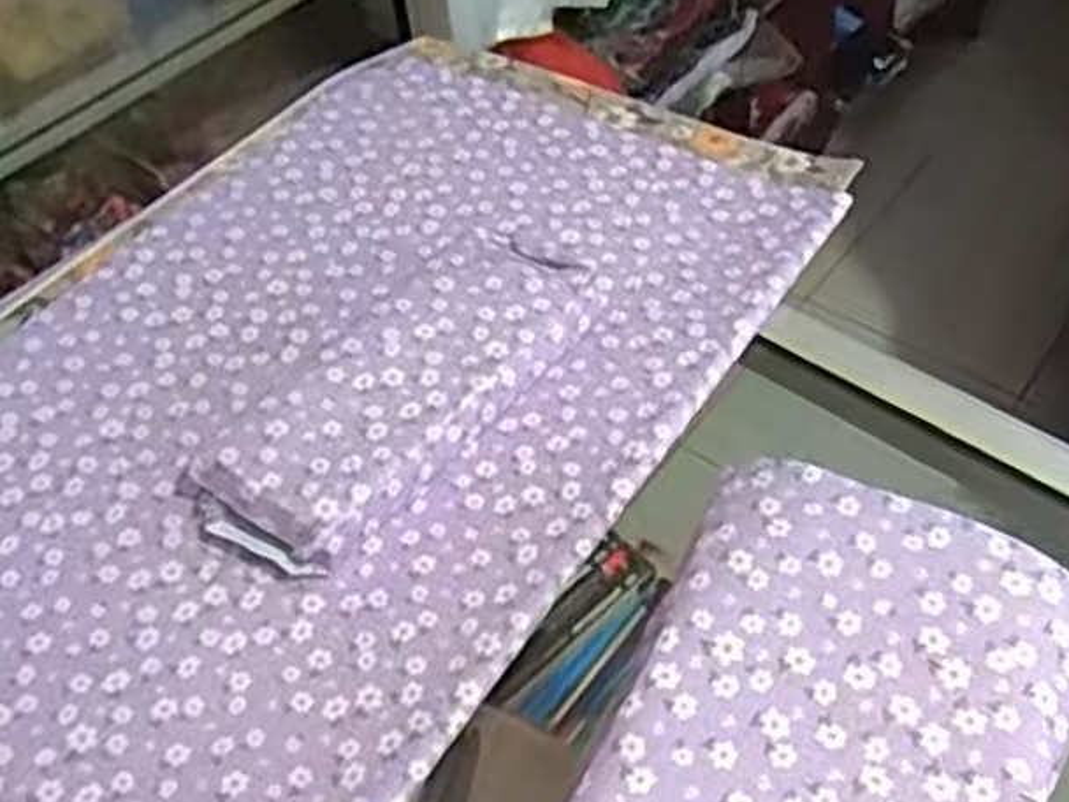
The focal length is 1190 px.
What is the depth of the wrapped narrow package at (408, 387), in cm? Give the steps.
Opposite edges: (222, 545), (550, 255)
Physical size ≈ 20.3 cm
Size in the image = √((550 - 222)² + (545 - 255)²) = 438 px
Distance from the camera = focal length · physical size / size in the image = 1190 · 20.3 / 438 = 55.2 cm
